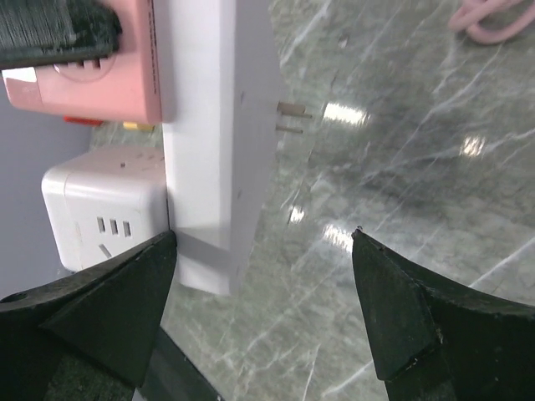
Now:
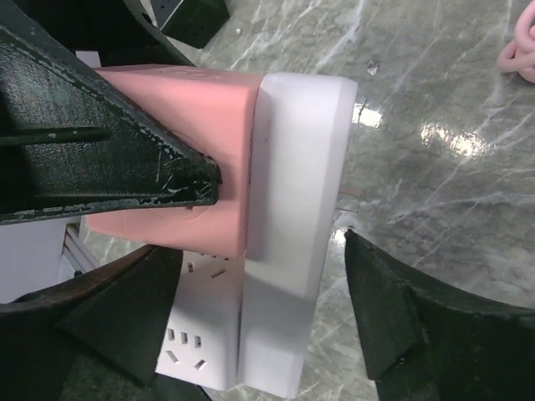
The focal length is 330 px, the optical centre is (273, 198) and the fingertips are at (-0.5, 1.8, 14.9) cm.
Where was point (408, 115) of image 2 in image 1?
[374, 82]
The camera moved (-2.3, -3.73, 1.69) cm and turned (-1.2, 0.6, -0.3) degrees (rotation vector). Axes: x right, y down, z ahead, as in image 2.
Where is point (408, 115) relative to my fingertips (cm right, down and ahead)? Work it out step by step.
In image 1: (374, 82)
Lens distortion: small
With the camera's turn undone = (374, 82) rotated by (1.2, -0.6, 0.3) degrees = (372, 75)
Shift in y = 75 − 115 = -40 px
Pixels from centre = 75 − 198 = -123 px
Depth = (focal length × move down − pixels from centre × move ahead) ÷ shift = (330 × (-3.73) − (-123) × 1.69) ÷ (-40) = (-1230.9 − (-207.87)) ÷ (-40) = -1023.03 ÷ (-40) = 25.6 cm
Right of the camera = (x − centre x) × depth ÷ focal length = (408 − 273) × 25.6 ÷ 330 = 10.5 cm
Down from the camera = (y − centre y) × depth ÷ focal length = (115 − 198) × 25.6 ÷ 330 = -6.4 cm
From the fingertips = (right, down, depth) − fingertips = (10.5, -6.4, 25.6) − (-0.5, 1.8, 14.9) = (11.0, -8.2, 10.7) cm
Between the fingers? no
